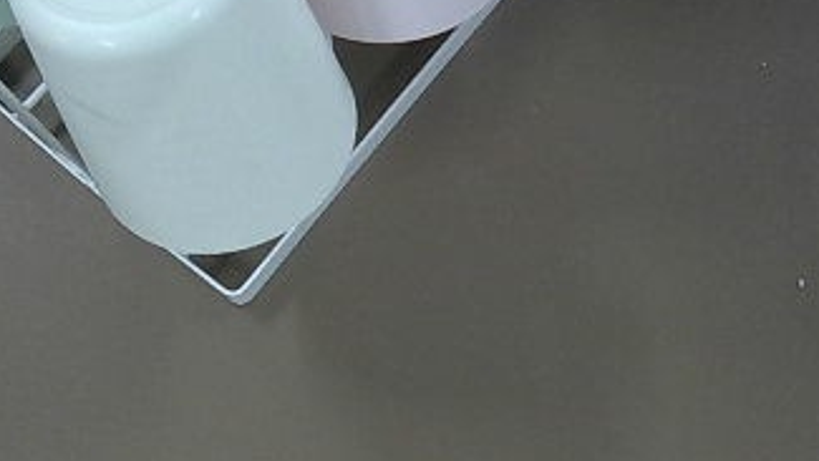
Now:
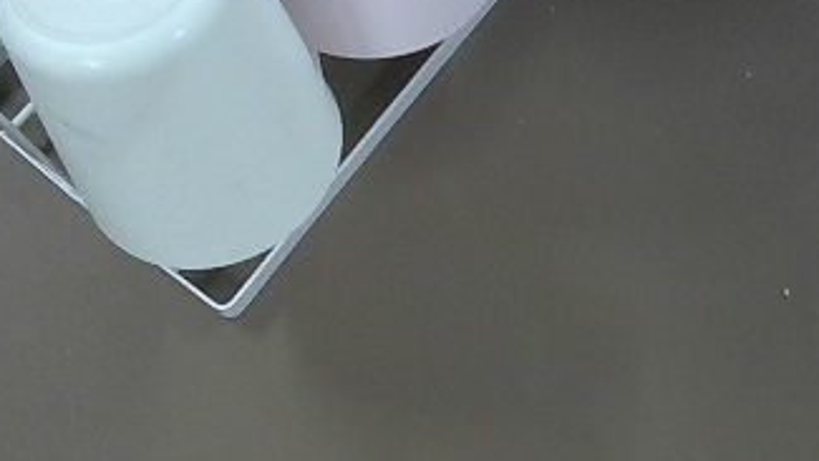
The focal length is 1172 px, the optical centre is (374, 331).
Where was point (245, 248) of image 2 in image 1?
[257, 233]
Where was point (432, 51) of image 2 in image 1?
[447, 35]
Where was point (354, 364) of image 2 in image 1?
[364, 351]
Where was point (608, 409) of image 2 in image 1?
[620, 399]
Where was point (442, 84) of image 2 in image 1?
[457, 68]
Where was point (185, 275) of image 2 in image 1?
[195, 261]
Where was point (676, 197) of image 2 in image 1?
[690, 187]
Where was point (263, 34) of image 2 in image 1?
[279, 15]
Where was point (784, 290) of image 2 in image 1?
[799, 281]
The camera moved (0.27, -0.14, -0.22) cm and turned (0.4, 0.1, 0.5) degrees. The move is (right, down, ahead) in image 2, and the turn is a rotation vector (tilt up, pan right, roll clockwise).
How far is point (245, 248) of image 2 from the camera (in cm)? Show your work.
Match in image 1: (257, 233)
Lens distortion: small
With the camera's turn undone = (257, 233) rotated by (-0.4, -0.1, -0.5) degrees = (254, 242)
Disparity in x = 254 - 245 = 9 px, too small to triangulate
Depth ≈ 31.5 cm
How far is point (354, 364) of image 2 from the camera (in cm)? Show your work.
Match in image 1: (364, 351)
Lens distortion: small
With the camera's turn undone = (364, 351) rotated by (-0.4, -0.1, -0.5) degrees = (362, 359)
Disparity in x = 362 - 354 = 8 px, too small to triangulate
Depth ≈ 39.8 cm
